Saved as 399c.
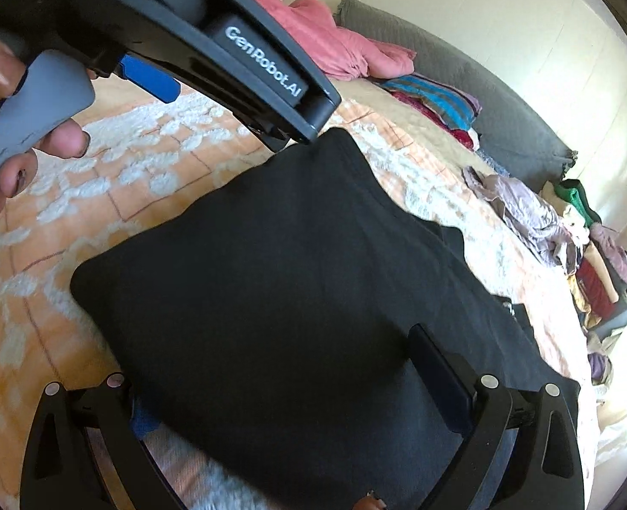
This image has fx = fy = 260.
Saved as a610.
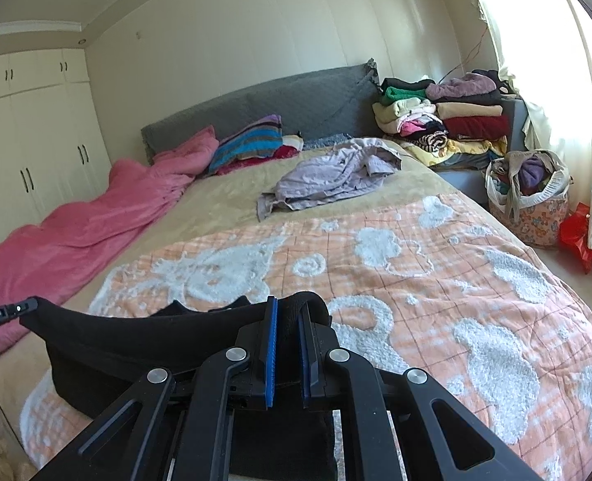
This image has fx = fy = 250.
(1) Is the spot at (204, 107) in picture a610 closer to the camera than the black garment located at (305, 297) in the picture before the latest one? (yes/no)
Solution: no
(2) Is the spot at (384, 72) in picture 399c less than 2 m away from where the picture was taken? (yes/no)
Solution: yes
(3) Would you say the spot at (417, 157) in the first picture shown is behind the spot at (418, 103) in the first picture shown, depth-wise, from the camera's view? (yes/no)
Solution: no
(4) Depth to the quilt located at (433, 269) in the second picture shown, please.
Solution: 0.363 m
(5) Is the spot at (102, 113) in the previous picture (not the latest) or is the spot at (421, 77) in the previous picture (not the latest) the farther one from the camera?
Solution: the spot at (421, 77) in the previous picture (not the latest)
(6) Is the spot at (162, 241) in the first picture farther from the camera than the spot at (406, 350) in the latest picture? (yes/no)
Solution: no
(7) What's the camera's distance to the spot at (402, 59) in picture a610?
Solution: 1.654 m
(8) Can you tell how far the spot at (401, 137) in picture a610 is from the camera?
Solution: 1.414 m
